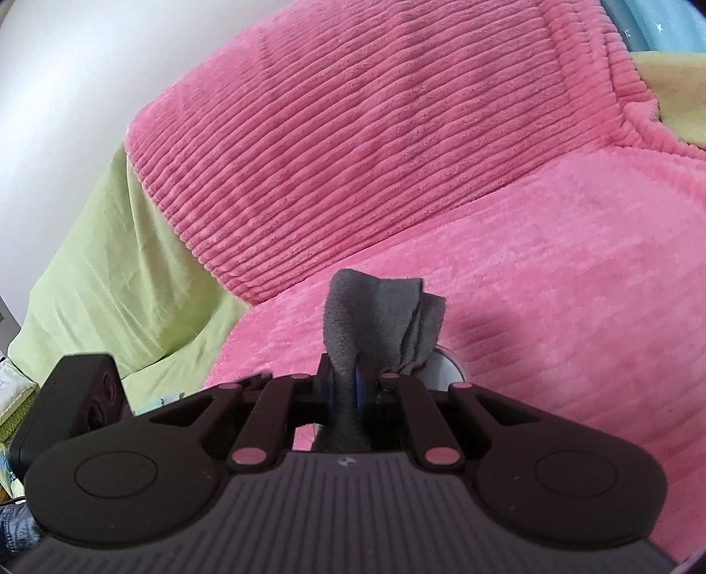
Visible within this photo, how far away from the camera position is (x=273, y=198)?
0.50 metres

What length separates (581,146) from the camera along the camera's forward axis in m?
0.40

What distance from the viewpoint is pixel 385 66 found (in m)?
0.39

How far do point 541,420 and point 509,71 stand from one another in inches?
20.15

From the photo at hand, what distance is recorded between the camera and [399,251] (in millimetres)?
481

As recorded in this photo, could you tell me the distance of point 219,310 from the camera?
68.1 centimetres

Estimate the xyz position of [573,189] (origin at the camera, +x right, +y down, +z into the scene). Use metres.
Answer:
(0.308, -0.130, 0.353)

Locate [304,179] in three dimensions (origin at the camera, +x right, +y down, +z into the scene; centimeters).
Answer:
(-6.6, -16.0, 47.9)

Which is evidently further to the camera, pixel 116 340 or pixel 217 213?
pixel 116 340

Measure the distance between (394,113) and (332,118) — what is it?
90 mm

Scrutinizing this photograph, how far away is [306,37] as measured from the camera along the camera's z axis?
391 mm

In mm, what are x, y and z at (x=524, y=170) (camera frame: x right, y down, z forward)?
(281, -181, 442)

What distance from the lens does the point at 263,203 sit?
1.654ft

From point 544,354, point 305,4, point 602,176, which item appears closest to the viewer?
point 544,354

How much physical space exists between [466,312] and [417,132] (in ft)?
0.92

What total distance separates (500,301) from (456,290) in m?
0.06

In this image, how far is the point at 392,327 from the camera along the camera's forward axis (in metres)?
0.18

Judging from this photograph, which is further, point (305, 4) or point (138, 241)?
point (138, 241)

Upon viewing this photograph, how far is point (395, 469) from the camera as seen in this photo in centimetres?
5.2

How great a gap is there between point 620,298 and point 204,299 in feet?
2.32

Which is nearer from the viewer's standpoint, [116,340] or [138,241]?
[138,241]

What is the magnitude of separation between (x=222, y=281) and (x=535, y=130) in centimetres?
61.5

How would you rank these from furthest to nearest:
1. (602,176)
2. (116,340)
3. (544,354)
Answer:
(116,340)
(602,176)
(544,354)
